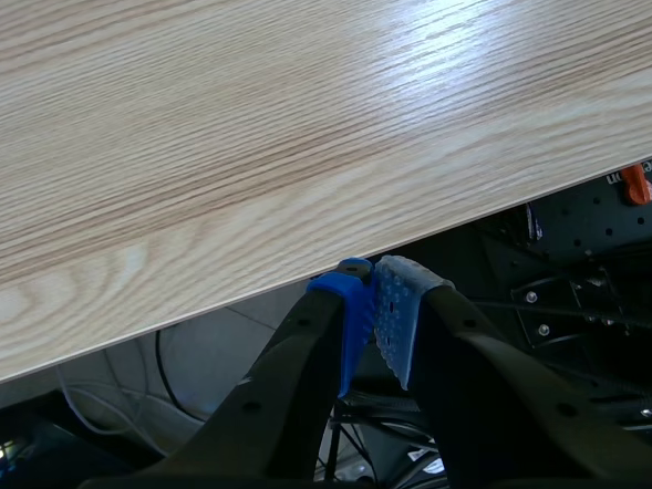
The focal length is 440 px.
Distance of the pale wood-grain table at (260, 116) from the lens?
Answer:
Looks like 177 mm.
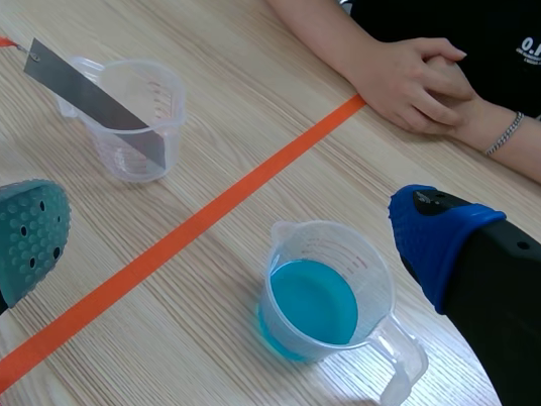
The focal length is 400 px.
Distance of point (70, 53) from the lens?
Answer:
Looks like 471 mm.
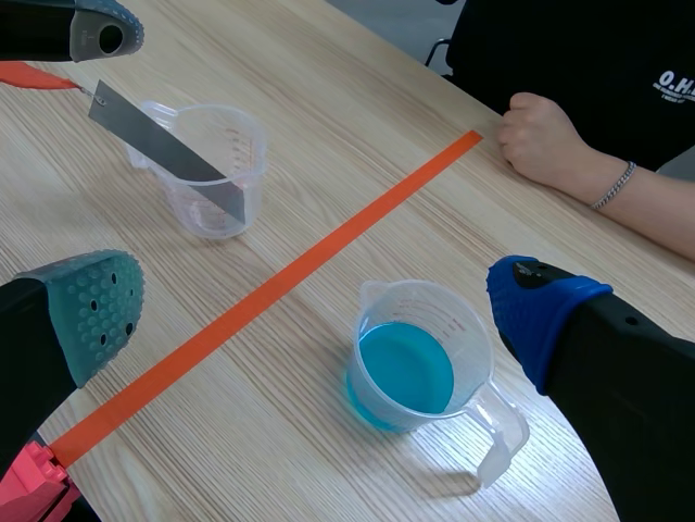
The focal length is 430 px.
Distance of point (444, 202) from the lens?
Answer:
Looks like 466 mm.
